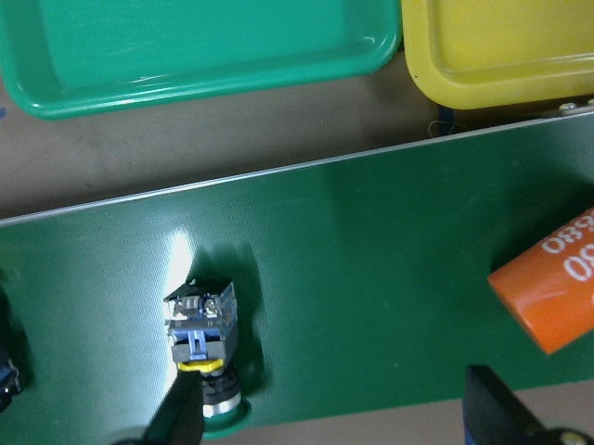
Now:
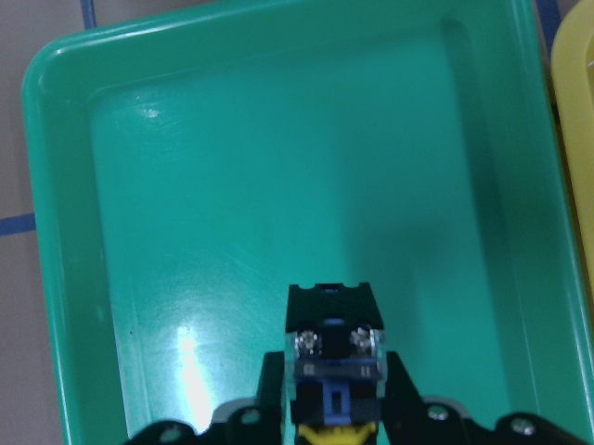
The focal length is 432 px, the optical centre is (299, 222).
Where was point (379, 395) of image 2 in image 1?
on the gripper
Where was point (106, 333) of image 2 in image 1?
out of view
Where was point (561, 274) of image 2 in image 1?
out of view
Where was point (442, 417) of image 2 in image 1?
on the gripper
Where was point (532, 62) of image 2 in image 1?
out of view
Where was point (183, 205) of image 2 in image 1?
out of view
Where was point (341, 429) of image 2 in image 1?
moved
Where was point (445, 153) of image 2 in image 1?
out of view
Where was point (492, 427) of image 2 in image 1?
on the gripper
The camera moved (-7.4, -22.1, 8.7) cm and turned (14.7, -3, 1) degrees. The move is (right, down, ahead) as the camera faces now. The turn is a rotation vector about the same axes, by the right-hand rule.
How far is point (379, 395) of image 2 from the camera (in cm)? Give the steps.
Match in image 1: it moves with the camera, so can't triangulate
Estimated depth ≈ 11.6 cm
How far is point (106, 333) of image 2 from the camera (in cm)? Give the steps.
Match in image 1: out of view, so can't triangulate
Estimated depth ≈ 23.1 cm
